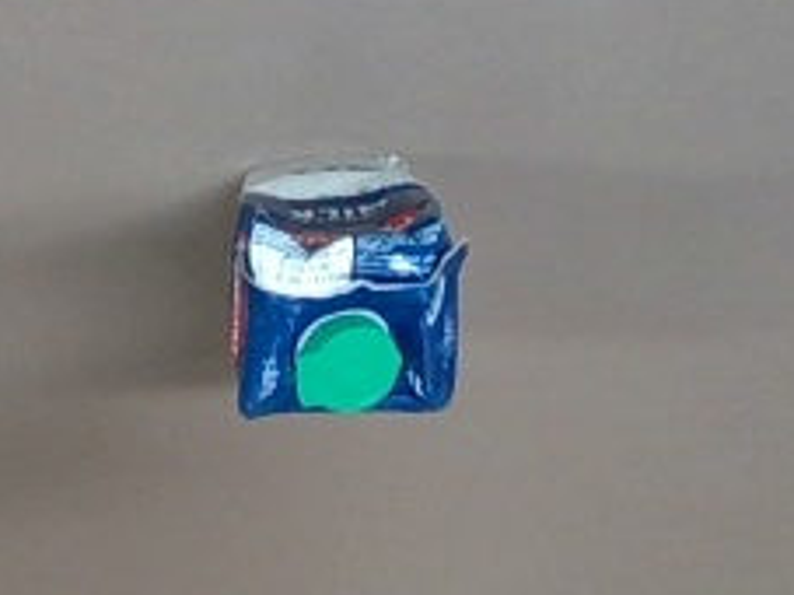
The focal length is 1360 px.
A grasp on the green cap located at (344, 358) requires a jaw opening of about three centimetres.
